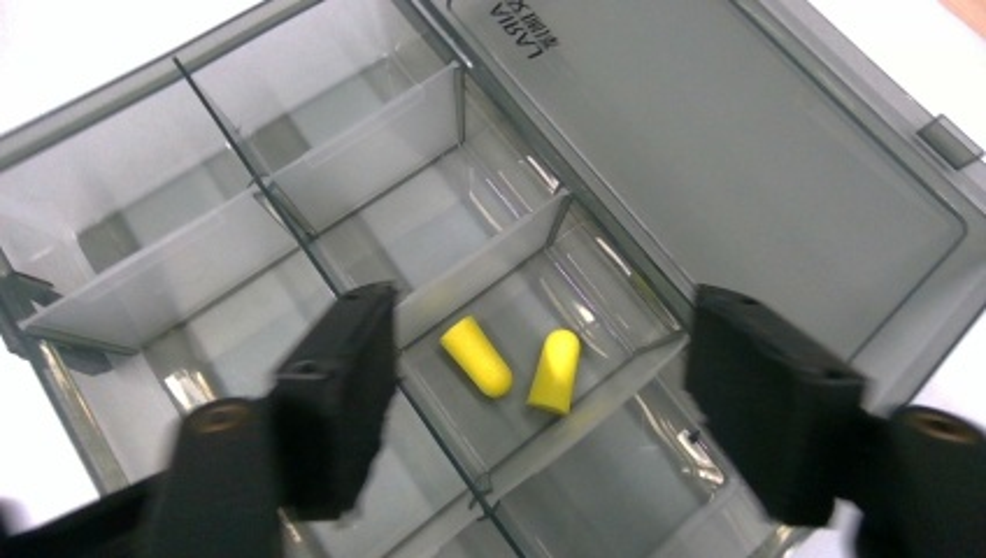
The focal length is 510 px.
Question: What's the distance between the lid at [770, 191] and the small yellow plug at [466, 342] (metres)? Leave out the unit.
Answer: 0.122

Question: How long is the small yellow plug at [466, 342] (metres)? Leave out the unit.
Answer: 0.024

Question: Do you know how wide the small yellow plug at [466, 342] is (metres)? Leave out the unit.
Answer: 0.011

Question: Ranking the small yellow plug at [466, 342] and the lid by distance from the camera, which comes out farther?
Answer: lid

